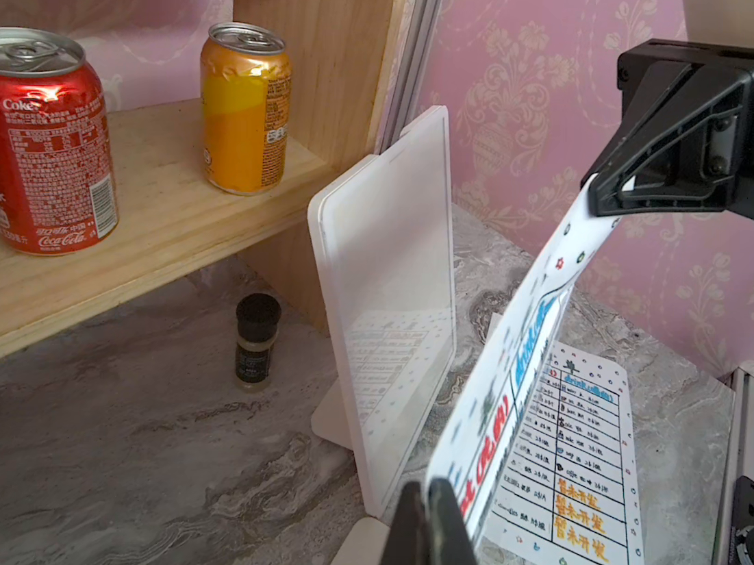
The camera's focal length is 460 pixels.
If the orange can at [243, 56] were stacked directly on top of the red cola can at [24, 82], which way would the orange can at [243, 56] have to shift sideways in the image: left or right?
Left.

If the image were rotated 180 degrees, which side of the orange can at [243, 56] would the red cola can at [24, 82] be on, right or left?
Right.

